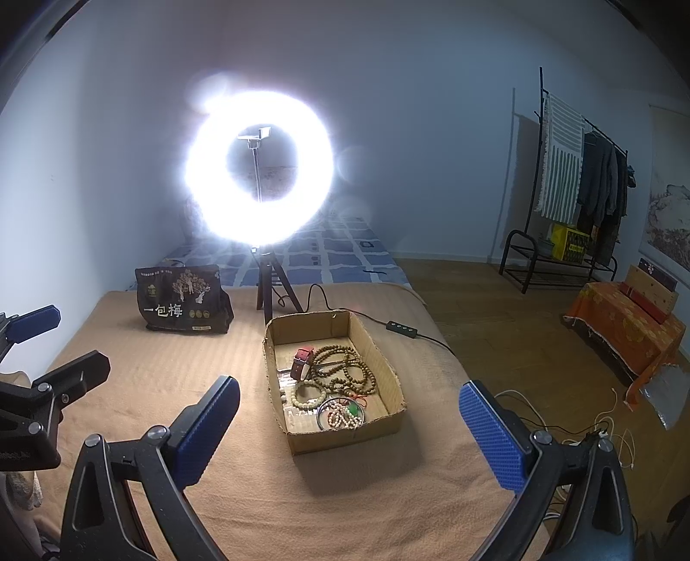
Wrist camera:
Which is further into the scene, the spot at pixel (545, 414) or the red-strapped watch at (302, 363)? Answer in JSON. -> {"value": "spot at pixel (545, 414)"}
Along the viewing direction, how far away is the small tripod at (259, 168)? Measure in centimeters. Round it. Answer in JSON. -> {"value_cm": 43}
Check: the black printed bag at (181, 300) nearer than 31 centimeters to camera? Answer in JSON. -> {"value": false}
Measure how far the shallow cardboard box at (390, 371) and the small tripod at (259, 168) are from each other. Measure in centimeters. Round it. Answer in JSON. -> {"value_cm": 42}
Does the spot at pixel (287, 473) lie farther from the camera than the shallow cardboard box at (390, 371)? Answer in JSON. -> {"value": false}
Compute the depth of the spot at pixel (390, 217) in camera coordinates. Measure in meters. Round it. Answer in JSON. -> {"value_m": 1.79}
